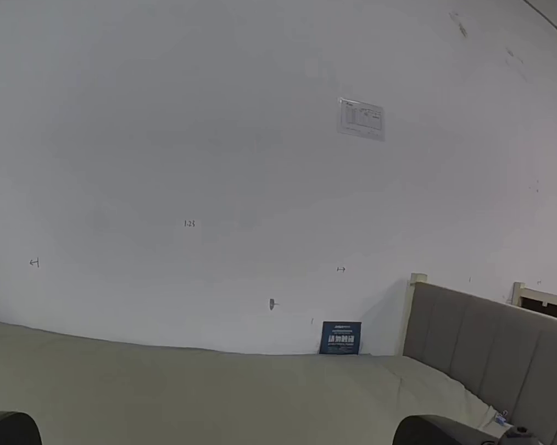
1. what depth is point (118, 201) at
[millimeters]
approximately 1080 millimeters
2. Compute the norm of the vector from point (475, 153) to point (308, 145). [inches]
approximately 37.7 inches
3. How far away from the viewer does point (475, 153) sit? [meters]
approximately 1.461 meters
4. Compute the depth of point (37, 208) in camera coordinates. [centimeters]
approximately 100.1 centimeters
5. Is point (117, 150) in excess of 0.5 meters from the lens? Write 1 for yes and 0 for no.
1
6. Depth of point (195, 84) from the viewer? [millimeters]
approximately 1161 millimeters
